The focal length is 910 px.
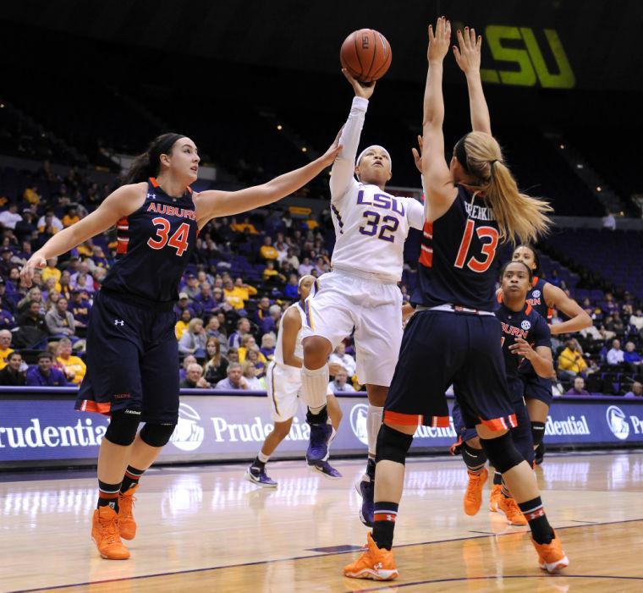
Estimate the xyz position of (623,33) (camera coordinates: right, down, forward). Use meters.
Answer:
(7.99, -6.95, 24.00)

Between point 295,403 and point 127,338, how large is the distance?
3799mm

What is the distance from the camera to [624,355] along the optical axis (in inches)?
757

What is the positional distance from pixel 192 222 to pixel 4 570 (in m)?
2.00

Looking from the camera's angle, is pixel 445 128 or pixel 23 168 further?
pixel 445 128

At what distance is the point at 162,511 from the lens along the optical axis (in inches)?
254

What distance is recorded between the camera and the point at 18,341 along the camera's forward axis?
38.0ft

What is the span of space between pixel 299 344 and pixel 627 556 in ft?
13.1

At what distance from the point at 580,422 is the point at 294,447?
5.34 metres

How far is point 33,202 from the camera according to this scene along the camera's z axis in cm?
1803

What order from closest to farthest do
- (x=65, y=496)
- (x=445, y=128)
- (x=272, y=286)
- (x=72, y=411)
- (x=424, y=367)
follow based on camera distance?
(x=424, y=367) < (x=65, y=496) < (x=72, y=411) < (x=272, y=286) < (x=445, y=128)

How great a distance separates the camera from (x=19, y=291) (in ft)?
45.0

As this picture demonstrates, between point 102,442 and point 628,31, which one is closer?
point 102,442

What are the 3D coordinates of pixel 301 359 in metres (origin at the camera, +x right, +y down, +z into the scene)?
(-0.18, 0.56, 8.13)

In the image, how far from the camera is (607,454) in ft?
43.7

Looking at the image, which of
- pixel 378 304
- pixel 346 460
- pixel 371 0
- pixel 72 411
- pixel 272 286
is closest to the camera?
pixel 378 304

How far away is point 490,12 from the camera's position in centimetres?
2317

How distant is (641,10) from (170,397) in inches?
871

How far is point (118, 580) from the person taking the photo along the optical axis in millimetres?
4004

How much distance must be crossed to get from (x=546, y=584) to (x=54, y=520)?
3332 millimetres

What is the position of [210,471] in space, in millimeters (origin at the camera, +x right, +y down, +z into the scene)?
(-1156, 1820, 9445)

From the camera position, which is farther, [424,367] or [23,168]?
[23,168]

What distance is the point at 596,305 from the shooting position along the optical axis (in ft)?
78.2
